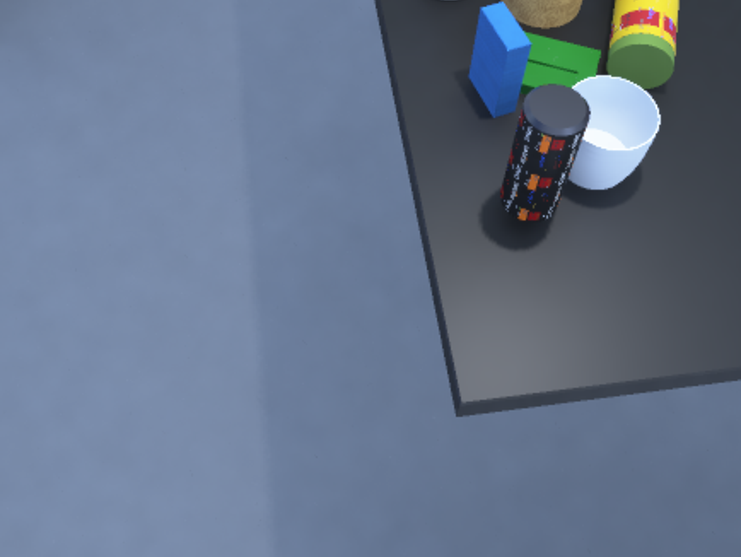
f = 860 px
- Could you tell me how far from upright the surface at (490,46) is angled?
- 0°
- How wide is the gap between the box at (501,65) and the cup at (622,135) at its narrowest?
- 4.8 centimeters
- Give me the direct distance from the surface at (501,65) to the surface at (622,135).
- 13.8 centimeters
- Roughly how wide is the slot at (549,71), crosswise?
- 1.8 centimeters
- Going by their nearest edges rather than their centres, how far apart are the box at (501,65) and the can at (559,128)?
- 7.1 centimeters
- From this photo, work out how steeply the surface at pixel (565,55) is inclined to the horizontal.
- 0°
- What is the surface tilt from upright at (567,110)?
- 90°
